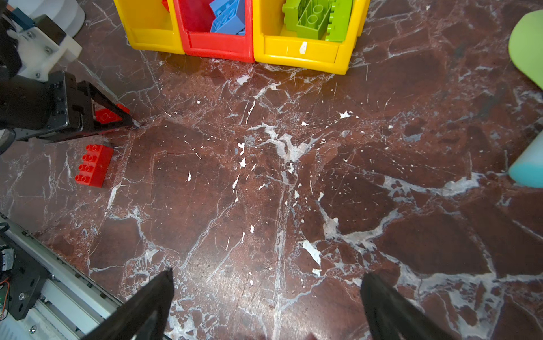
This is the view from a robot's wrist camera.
Input: Would light from a torch held at the studs-up red brick at 93,169 have to travel left or right across the picture to reach the green lego at 340,16?
Output: right
Input: If you packed items into a bag while scanning the picture left to right, would the green lego at 340,16 go in after the studs-up red brick at 93,169?
Output: yes
